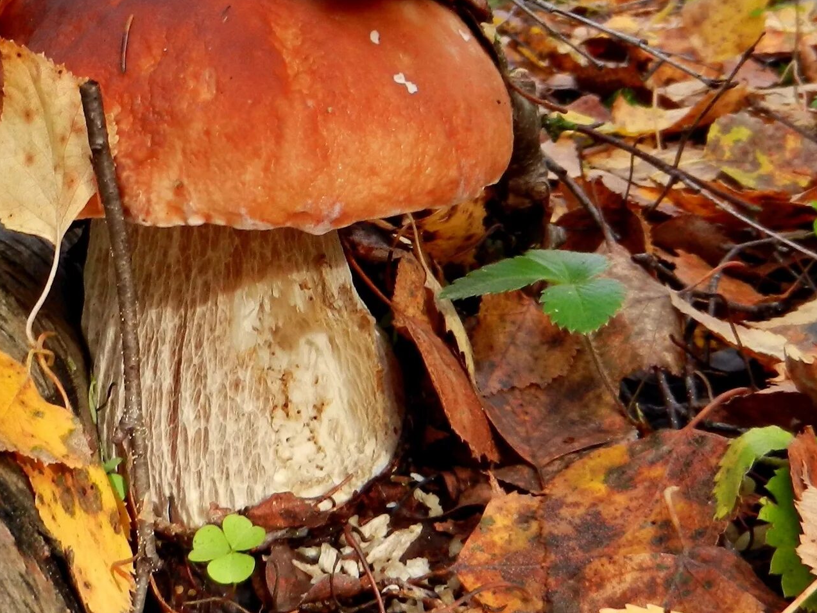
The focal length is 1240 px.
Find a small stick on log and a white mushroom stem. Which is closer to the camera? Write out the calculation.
Small stick on log: pixel (126, 355), depth ~ 23.8 cm
White mushroom stem: pixel (246, 367), depth ~ 26.7 cm
Depths: 23.8 < 26.7
Closer to the camera: small stick on log
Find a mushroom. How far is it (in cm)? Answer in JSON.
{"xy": [261, 189], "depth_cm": 22.1}
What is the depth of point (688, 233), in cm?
33.4
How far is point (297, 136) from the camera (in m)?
0.22
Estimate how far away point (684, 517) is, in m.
0.22
